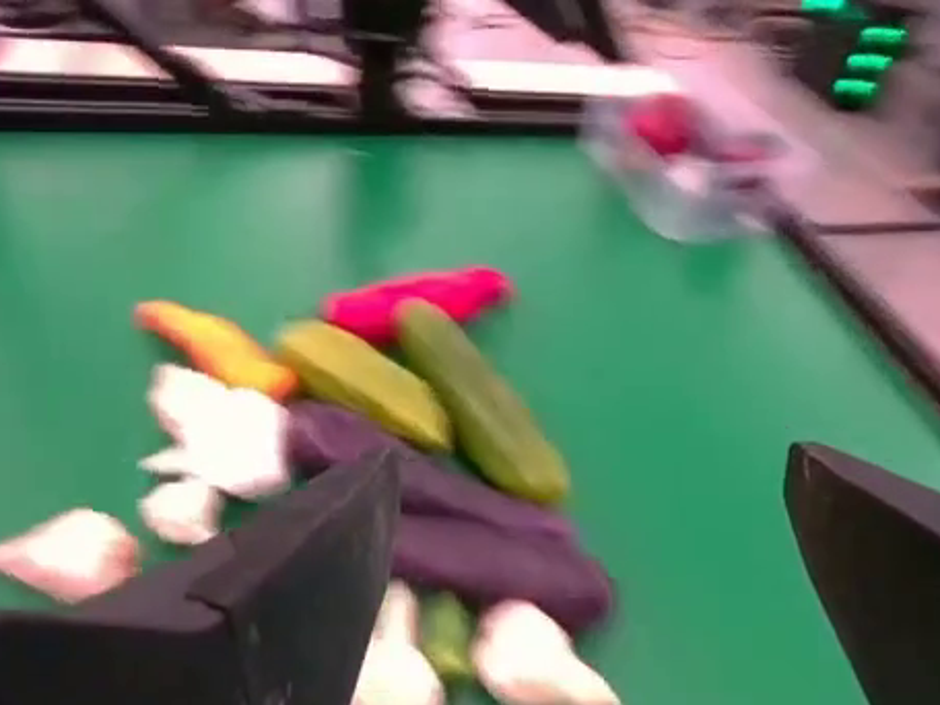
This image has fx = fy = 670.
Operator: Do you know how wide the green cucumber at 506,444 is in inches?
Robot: 1.7
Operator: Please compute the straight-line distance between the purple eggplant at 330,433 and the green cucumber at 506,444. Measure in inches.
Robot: 3.8
